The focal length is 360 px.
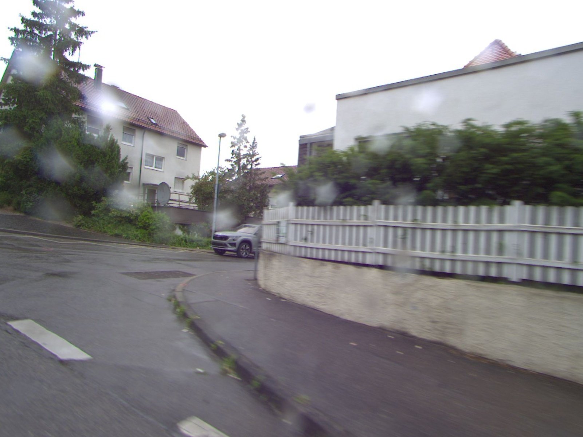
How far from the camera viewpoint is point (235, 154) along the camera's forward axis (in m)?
22.8

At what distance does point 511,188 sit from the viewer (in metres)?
4.58

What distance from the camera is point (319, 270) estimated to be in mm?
5876

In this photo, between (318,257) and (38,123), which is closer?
(318,257)

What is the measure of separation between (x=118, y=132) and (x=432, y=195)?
30.2 metres

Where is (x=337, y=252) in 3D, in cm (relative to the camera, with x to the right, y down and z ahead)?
(74, 53, 579)

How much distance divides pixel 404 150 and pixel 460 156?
0.84 metres

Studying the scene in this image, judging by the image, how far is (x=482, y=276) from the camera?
4494 mm

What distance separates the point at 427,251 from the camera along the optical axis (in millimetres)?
4869

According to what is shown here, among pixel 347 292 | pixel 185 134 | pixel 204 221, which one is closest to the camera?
pixel 347 292

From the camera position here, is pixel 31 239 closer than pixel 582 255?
No

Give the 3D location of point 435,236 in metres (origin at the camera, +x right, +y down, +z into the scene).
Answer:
(1.99, 0.24, 4.90)

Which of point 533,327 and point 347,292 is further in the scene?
point 347,292

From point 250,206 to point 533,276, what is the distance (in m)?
18.2

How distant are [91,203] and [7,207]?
17.3ft

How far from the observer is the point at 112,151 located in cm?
1842

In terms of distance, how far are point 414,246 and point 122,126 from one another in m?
30.3

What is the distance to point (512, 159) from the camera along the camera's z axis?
4.41 m

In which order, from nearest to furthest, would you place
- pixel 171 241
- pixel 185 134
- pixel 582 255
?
pixel 582 255 → pixel 171 241 → pixel 185 134

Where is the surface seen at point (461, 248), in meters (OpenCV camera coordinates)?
(2.22, 0.37, 4.59)

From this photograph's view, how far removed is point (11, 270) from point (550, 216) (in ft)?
30.3

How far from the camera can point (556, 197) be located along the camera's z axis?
409 cm

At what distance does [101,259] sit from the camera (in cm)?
1006
